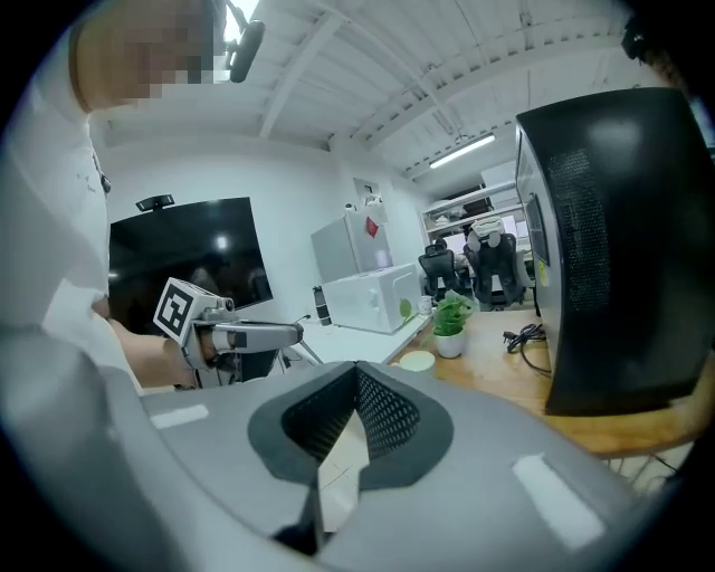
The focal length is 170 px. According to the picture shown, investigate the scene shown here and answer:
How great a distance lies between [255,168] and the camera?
1.342 meters

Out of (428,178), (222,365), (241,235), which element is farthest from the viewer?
(428,178)

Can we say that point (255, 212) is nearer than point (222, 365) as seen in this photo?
No

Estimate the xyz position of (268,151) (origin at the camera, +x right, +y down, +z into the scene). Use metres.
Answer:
(-0.981, -1.433, 1.441)

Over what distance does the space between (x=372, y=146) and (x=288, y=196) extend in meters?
1.641

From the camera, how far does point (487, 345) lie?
0.439m

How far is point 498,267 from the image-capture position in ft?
4.332

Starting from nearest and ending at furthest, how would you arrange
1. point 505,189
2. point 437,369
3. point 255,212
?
point 437,369 < point 255,212 < point 505,189

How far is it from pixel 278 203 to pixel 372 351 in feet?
5.197

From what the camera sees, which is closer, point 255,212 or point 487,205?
point 255,212

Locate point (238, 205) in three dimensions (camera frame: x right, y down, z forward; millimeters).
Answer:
(-787, -509, 915)

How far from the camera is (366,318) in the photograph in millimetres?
745

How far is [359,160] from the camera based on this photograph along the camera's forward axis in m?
2.070

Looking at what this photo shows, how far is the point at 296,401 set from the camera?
0.198 feet

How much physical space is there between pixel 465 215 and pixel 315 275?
423.4 cm

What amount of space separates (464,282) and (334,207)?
2107 mm

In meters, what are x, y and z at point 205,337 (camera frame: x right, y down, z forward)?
(-0.185, 0.067, 0.157)

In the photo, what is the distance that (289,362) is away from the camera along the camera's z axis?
4.676ft

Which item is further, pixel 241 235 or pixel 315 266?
pixel 315 266

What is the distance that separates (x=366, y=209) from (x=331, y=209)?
0.456m

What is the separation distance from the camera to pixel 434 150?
2.586 metres

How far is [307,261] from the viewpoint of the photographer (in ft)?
5.264

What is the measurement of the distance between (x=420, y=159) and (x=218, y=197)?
3.505 metres
